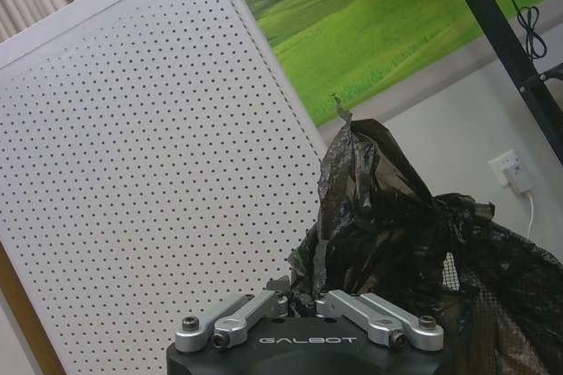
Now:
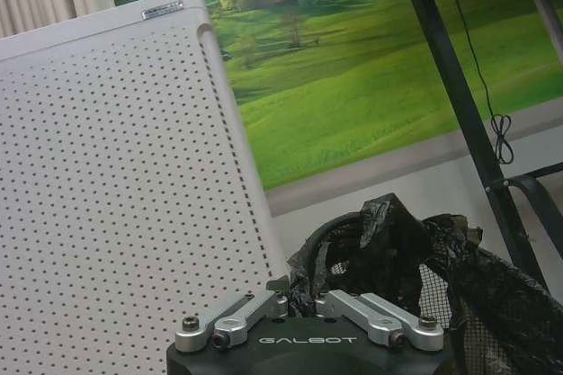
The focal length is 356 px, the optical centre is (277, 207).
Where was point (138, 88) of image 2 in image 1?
[172, 47]
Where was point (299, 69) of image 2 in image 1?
[305, 10]
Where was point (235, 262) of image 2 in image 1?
[304, 195]
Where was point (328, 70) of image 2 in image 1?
[334, 4]
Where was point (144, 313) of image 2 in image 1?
[230, 260]
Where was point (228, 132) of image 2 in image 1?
[270, 72]
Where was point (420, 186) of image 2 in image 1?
[449, 103]
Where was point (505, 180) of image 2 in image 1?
[541, 74]
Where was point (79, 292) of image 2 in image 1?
[165, 253]
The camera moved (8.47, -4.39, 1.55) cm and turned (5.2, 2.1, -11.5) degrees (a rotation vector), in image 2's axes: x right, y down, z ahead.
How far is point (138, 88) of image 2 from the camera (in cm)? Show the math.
Match in image 1: (172, 47)
Lens distortion: small
Without the rotation = (172, 47) rotated by (-5.2, -2.1, 11.5) degrees = (192, 65)
Shift in x = 192 − 138 = 54 px
Pixels from centre = 192 − 277 = -85 px
Depth = (focal length × move right − pixels from centre × move ahead) / shift = (356 × 8.47 − (-85) × 1.55) / 54 = (3015.32 − (-131.75)) / 54 = 3147.07 / 54 = 58.3 cm
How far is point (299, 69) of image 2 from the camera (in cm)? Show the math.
Match in image 1: (305, 10)
Lens distortion: small
Without the rotation = (305, 10) rotated by (-5.2, -2.1, 11.5) degrees = (325, 58)
Shift in x = 325 − 299 = 26 px
Pixels from centre = 325 − 277 = 48 px
Depth = (focal length × move right − pixels from centre × move ahead) / shift = (356 × 8.47 − 48 × 1.55) / 26 = (3015.32 − 74.4) / 26 = 2940.92 / 26 = 113.1 cm
